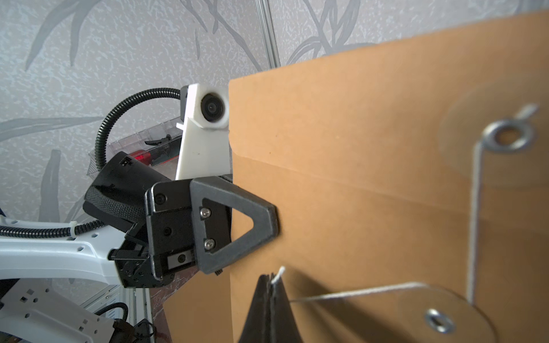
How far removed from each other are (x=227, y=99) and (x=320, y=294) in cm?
14.4

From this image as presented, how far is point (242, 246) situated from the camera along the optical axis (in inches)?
4.57

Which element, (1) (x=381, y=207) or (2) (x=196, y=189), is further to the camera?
(2) (x=196, y=189)

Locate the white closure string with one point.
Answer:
[341, 293]

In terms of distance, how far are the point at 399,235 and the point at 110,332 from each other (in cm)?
56.4

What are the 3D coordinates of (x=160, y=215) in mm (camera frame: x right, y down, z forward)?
(-78, 29, 140)

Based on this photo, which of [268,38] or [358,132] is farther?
[268,38]

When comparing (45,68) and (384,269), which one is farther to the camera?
(45,68)

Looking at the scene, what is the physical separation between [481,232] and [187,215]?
0.507ft

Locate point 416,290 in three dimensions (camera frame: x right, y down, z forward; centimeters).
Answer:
(4.6, 3.4, 5.9)

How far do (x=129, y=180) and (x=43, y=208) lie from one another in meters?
0.579

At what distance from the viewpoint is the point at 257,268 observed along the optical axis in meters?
0.124

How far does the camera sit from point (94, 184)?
182mm

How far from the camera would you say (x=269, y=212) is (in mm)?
100

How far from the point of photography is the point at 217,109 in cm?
16.1

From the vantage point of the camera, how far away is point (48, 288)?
1.066ft

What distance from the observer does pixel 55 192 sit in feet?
1.723

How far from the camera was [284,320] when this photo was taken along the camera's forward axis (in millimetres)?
65
